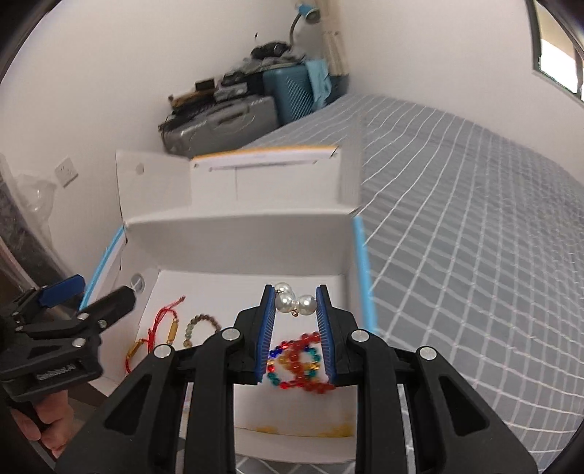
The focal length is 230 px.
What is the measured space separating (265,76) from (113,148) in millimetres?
691

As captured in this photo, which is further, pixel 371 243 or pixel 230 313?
pixel 371 243

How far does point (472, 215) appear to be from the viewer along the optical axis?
392 millimetres

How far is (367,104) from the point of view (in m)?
0.884

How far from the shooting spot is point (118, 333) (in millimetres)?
229

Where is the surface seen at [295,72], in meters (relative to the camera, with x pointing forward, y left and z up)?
(0.782, 0.012, 0.715)

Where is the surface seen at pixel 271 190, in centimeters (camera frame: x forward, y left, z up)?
(46.3, 5.6, 10.0)

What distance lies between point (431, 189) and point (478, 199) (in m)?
0.141

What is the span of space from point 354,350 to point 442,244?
36.2cm

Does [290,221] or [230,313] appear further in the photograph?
[230,313]

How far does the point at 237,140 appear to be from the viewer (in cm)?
76.2

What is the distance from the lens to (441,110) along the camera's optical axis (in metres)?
0.767

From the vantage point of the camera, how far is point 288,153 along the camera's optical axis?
0.444 m

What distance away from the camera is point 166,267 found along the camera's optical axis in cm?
34.1

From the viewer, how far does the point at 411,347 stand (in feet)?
0.752

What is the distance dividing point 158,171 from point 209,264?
0.704 ft

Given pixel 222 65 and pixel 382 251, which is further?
pixel 222 65

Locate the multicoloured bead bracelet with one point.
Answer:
[299, 361]
